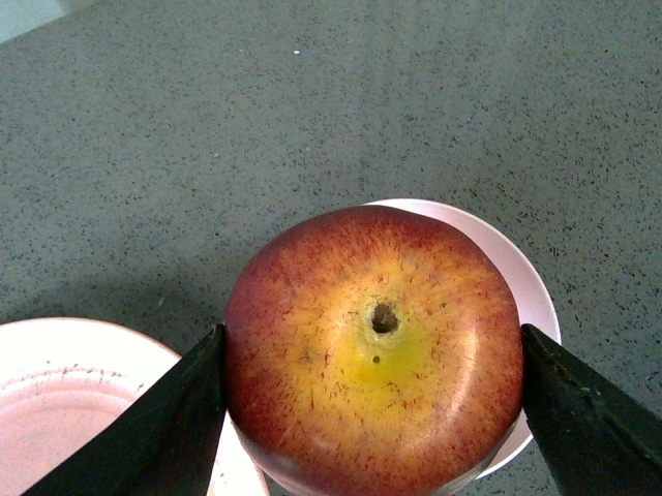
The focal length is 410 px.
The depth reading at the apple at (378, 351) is 81 millimeters.
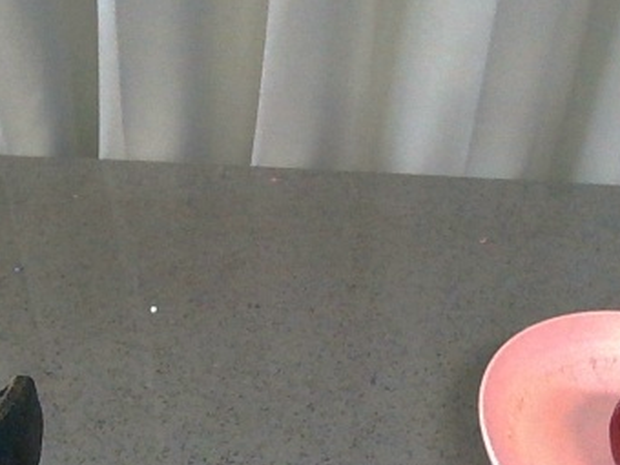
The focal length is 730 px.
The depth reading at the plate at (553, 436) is 423 millimeters.
